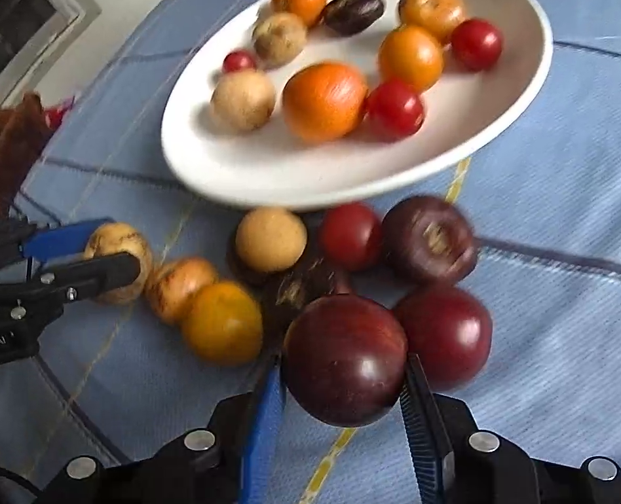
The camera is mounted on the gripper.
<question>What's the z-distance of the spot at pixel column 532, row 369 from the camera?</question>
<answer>I'd estimate 13.6 cm.</answer>
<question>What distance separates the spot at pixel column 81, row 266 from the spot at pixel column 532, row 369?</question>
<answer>The distance is about 20.2 cm.</answer>
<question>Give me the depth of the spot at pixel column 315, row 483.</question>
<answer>14.2 cm, roughly.</answer>
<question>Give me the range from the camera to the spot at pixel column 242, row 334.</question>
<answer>I'd estimate 16.7 cm.</answer>
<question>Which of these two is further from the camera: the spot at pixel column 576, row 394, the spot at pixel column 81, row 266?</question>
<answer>That would be the spot at pixel column 81, row 266.</answer>
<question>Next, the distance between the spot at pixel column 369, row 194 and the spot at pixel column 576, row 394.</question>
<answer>I get 11.8 cm.</answer>
